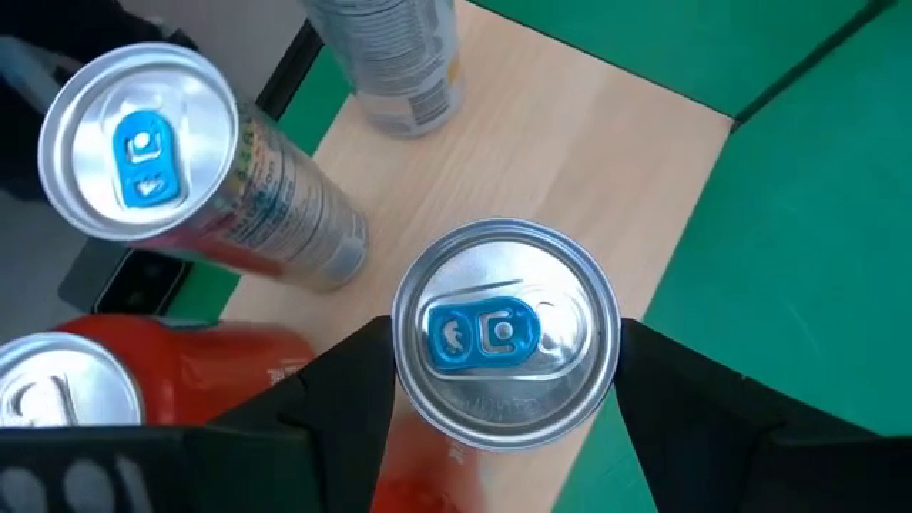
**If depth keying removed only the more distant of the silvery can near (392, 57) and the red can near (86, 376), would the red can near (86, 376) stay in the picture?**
Yes

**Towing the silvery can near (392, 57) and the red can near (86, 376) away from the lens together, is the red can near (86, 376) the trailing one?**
Yes

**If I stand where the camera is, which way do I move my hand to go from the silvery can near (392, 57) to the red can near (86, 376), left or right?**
Left

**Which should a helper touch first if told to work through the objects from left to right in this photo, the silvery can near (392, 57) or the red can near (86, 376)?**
The red can

